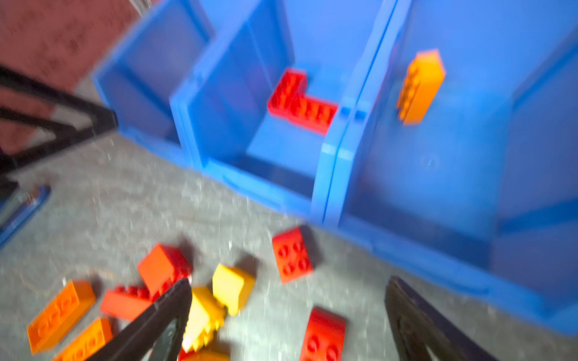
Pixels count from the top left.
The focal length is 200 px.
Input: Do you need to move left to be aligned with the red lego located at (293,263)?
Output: No
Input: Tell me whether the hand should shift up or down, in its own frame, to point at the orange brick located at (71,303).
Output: down
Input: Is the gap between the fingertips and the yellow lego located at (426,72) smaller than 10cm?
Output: No
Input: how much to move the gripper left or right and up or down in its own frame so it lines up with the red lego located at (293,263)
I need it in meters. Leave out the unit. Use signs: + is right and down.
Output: 0.010, 0.076
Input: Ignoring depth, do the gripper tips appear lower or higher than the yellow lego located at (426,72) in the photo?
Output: Lower
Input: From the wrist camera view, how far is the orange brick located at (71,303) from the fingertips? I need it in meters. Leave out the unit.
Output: 0.301
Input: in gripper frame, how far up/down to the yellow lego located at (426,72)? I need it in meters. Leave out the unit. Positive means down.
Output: -0.083
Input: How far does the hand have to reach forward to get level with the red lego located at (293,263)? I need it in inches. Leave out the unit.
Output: 3.2
